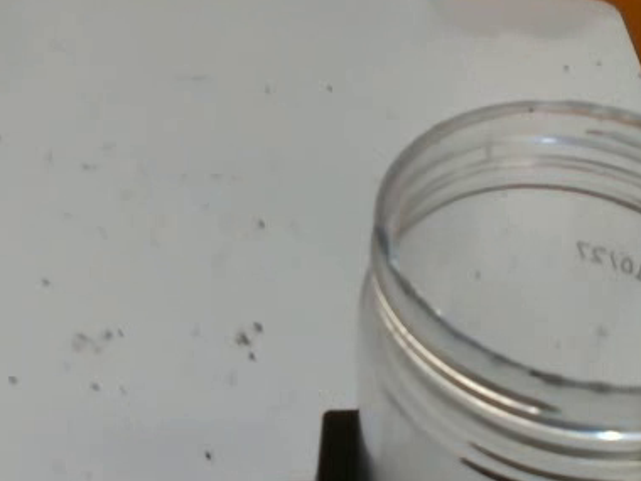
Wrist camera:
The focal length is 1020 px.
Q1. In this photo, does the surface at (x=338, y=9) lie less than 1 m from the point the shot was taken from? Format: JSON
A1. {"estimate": true}

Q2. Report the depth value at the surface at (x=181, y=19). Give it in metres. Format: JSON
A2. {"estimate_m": 0.753}

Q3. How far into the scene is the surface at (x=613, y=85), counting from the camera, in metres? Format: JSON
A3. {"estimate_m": 0.687}

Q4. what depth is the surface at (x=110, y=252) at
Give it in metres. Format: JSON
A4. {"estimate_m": 0.524}

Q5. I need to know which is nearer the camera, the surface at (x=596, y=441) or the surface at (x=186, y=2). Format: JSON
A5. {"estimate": "surface at (x=596, y=441)"}

